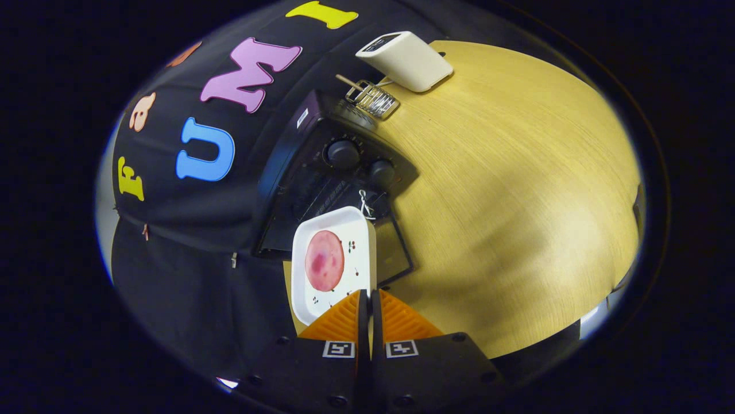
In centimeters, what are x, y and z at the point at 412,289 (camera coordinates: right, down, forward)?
(6.3, 13.6, 27.3)

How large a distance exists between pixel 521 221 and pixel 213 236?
1.25 m

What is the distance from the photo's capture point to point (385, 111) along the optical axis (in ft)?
1.27

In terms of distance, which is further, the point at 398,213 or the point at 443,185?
the point at 398,213

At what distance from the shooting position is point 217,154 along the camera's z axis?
1.862ft

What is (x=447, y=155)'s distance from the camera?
0.27m

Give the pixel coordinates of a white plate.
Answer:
[356,230]

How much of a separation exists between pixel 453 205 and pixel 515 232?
3.97 inches

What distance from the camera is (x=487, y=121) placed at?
221mm

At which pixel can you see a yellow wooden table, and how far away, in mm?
[517,201], 183 mm

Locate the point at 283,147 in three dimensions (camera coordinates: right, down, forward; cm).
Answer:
(-14.1, -12.2, 25.8)

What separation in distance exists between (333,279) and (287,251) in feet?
0.77

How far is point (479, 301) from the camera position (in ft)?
0.63

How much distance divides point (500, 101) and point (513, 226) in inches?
9.21

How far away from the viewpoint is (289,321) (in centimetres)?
71.0

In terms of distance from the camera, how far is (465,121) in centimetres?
25.1

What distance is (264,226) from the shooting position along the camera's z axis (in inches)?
10.85

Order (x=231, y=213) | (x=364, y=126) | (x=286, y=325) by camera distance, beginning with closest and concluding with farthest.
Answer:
(x=364, y=126), (x=286, y=325), (x=231, y=213)

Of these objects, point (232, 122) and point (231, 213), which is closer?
point (232, 122)

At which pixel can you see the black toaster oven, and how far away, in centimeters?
[339, 178], 24.3 centimeters
